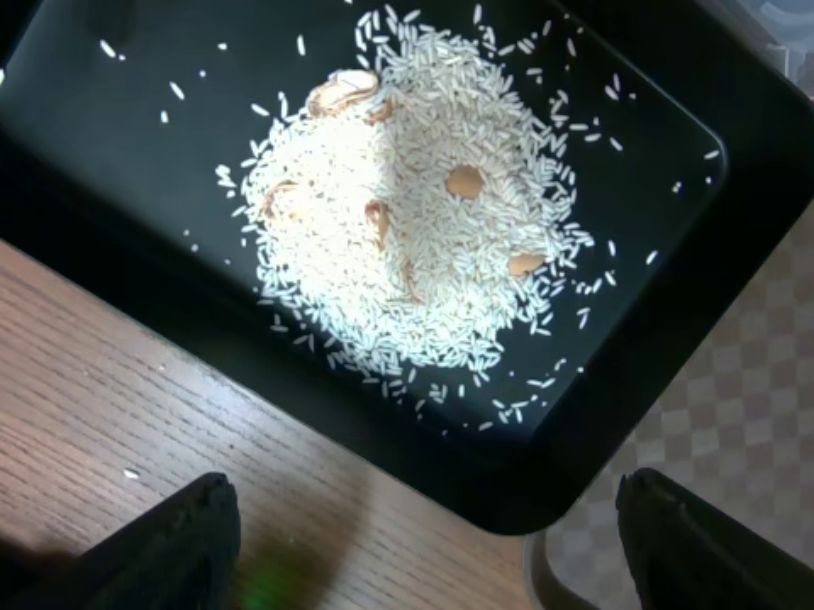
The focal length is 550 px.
Are my fingertips within 30 cm of the black tray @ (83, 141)? Return a boolean.
True
